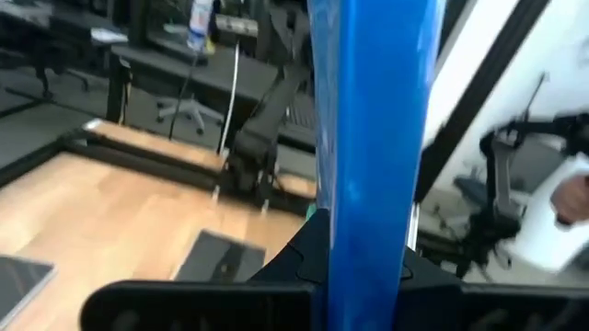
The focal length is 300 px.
Input: is point [542, 179] more distant from the lens than point [255, 163]
Reply YES or NO.
Output: YES
Input: Can you tell me whether point [533, 147] or point [261, 52] is closer to the camera?
Output: point [261, 52]
Input: Which object lies further away from the lens, point [153, 245] or point [519, 105]?
Output: point [519, 105]
Input: Estimate the distance that separates point [255, 163] and point [153, 245].
Output: 24.6 cm
Input: how far away is point [279, 243] from the camera in this shot
Output: 57.9 cm
Input: what's the real distance point [542, 179] to point [279, 243]
Output: 299.3 cm
Input: Judging from the image, how far is point [261, 52] from point [533, 147]?
Output: 322.8 cm
